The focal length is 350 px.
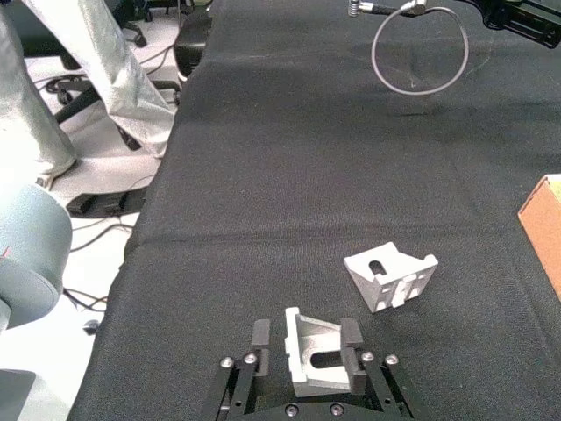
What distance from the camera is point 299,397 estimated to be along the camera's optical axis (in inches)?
7.17

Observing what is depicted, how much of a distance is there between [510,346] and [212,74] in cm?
36.9

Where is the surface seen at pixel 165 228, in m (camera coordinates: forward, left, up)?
(0.262, 0.087, -0.013)

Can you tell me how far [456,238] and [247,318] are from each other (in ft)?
0.50

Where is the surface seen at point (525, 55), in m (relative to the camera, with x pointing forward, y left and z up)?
(0.380, -0.273, 0.173)

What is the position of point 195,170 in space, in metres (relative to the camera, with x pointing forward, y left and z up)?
(0.299, 0.073, 0.035)

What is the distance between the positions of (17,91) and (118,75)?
1.028 ft

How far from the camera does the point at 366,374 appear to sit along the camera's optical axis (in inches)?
5.06

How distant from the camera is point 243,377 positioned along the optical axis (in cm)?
12.5

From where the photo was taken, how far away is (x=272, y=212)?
26.4cm

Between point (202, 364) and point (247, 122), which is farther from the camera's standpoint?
point (247, 122)

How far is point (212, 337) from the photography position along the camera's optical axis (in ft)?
0.68

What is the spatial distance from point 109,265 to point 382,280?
105.7cm

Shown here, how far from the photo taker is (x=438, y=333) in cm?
19.9

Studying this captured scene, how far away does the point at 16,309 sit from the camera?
11.24 inches

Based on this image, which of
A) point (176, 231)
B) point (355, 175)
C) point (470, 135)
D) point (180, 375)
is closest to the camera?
point (180, 375)

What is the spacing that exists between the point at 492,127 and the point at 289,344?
0.28 m

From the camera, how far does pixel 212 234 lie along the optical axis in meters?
0.26

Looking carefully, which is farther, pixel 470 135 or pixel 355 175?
pixel 470 135

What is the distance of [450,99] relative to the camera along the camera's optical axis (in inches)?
13.34

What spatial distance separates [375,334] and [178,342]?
0.384 feet

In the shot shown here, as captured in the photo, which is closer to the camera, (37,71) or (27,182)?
(27,182)

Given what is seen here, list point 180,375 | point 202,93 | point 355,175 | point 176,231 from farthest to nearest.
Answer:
point 202,93 > point 355,175 > point 176,231 > point 180,375
